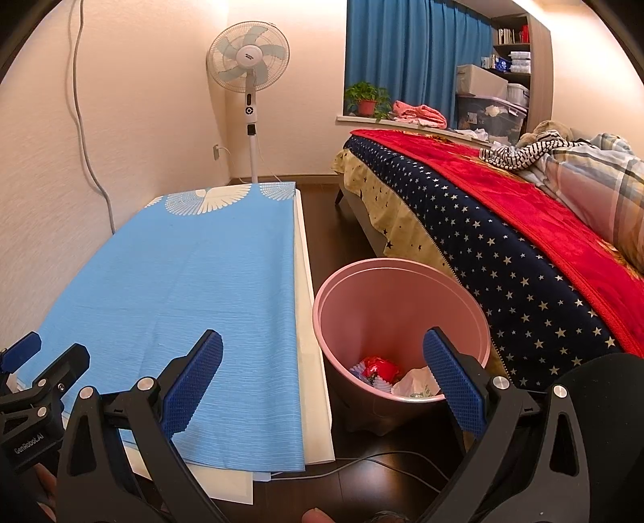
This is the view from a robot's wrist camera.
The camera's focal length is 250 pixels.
**Question:** Find out if the spot at (307,172) is farther than 0.7 m from the camera
**Answer:** yes

**Question:** Find out if the spot at (139,196) is farther than 0.2 m from the camera
**Answer:** yes

**Question:** Find out if the spot at (441,230) is farther than 0.6 m from the camera
**Answer:** no

**Question:** Find out if the spot at (440,350) is farther than 0.05 m from the camera
**Answer:** yes

